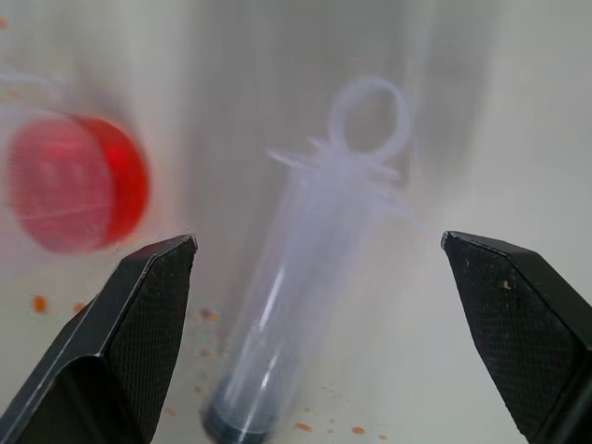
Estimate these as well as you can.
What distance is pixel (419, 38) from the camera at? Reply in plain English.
It's roughly 13.1 cm from the lens.
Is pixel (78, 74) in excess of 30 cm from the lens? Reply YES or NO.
NO
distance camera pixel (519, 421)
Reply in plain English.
7.1 cm from the camera.
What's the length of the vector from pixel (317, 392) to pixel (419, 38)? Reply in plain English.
About 15.1 cm apart.
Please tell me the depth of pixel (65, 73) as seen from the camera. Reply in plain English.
Pixel (65, 73) sits about 17.4 cm away.
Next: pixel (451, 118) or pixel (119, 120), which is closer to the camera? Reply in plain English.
Pixel (451, 118) is closer to the camera.
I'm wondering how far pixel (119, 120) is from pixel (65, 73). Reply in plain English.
It's about 3.6 cm.
